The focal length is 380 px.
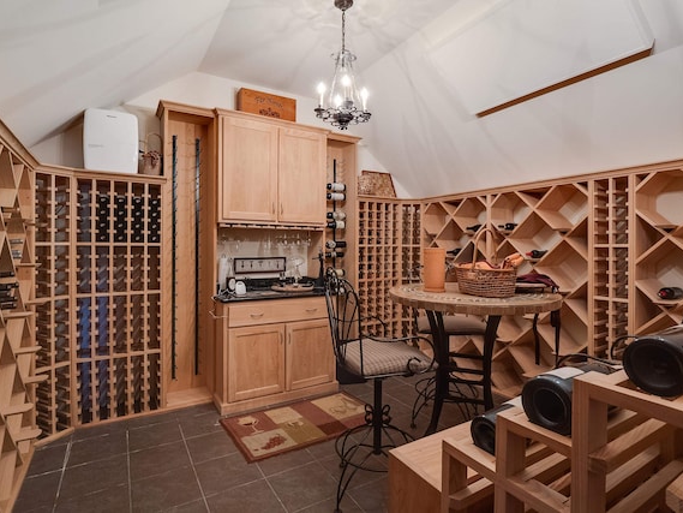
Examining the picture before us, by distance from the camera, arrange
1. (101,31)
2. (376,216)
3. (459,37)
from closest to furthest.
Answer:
1. (101,31)
2. (459,37)
3. (376,216)

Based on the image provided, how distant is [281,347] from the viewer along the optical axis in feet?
10.1

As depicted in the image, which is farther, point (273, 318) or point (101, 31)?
point (273, 318)

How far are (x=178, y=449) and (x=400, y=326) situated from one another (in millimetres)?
2446

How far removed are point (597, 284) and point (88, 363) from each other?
362 cm

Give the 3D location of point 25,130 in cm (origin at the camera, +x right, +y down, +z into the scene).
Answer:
(-191, -76, 231)

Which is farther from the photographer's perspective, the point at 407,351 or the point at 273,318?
the point at 273,318

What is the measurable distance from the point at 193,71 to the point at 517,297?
3039mm

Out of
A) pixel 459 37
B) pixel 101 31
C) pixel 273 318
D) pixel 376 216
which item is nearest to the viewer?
pixel 101 31

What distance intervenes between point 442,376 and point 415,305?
77 cm

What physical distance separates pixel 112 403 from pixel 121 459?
61cm

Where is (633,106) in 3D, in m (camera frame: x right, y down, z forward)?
(1.71, -0.88, 2.23)

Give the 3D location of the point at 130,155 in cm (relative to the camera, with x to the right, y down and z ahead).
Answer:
(-151, -72, 273)

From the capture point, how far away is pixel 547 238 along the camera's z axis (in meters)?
3.15

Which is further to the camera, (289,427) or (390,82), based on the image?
(390,82)

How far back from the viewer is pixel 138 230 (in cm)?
281

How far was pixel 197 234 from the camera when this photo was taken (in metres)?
3.19

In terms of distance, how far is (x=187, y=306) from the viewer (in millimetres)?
3176

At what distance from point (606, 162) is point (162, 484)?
334cm

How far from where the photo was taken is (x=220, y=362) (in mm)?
2936

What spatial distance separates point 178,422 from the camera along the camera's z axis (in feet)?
8.93

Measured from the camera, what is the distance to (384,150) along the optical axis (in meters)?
4.00

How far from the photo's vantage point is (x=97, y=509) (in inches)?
71.4
